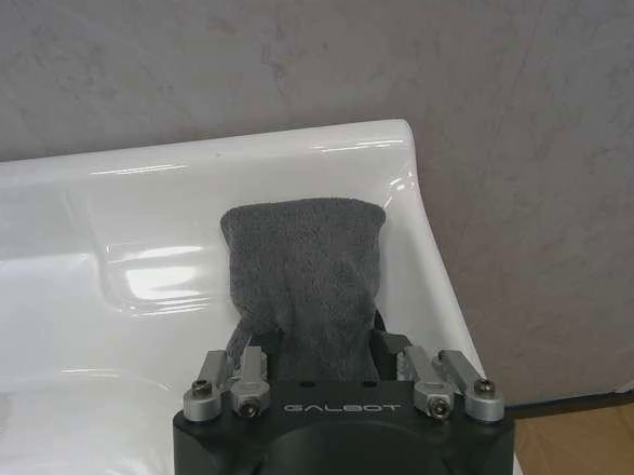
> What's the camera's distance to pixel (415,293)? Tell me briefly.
Approximately 22.7 cm.
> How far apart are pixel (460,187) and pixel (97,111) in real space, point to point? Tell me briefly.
Roughly 26.5 cm.
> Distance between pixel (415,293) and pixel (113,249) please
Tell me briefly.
I get 19.4 cm.
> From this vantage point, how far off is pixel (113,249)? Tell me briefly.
Somewhere near 27.2 cm.
